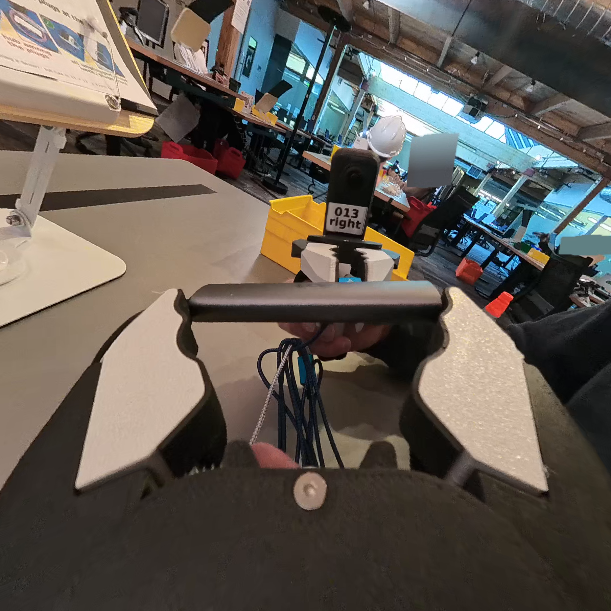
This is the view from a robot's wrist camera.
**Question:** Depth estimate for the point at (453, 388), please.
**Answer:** 7 cm

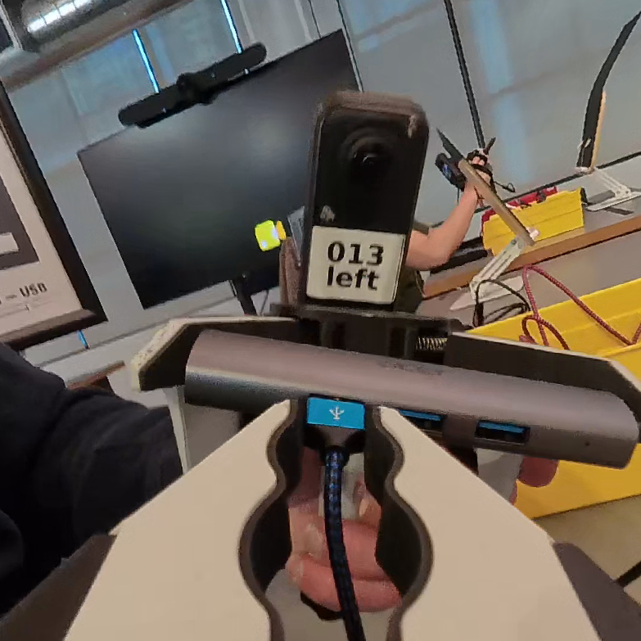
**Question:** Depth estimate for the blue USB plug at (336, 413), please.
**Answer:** 15 cm

